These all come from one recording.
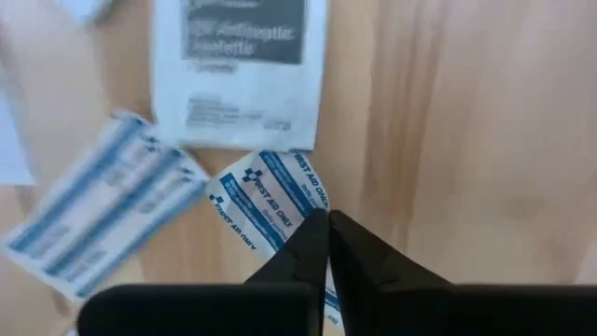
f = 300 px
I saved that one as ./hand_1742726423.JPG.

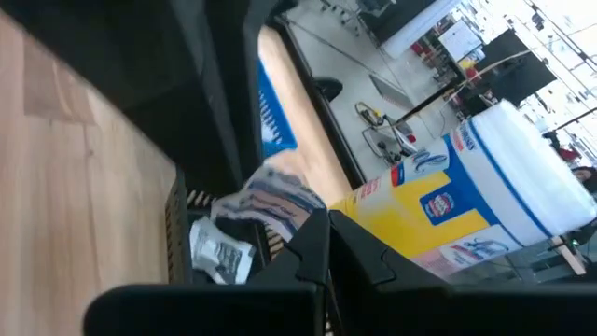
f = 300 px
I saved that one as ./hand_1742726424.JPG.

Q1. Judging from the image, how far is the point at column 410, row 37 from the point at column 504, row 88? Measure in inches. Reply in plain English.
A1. My estimate is 69.4 inches.

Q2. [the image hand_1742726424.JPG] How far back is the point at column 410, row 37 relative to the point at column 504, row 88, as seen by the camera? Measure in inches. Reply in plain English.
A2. The point at column 410, row 37 sits 50.7 inches further back.

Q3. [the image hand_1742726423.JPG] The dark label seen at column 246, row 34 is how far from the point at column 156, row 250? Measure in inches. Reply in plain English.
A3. I'd say 3.7 inches.

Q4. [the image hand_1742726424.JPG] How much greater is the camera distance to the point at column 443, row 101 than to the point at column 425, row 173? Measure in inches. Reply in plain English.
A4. I'd say 139.0 inches.

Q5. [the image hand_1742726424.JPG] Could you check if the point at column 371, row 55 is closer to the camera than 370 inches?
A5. Yep

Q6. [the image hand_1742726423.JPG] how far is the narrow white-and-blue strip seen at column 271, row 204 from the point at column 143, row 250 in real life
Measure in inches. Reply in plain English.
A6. Roughly 2.4 inches.

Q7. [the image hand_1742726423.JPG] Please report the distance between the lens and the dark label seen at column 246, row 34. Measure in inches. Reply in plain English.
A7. 3.8 inches or so.

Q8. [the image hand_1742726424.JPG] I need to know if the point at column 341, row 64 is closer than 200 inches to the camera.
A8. Yep

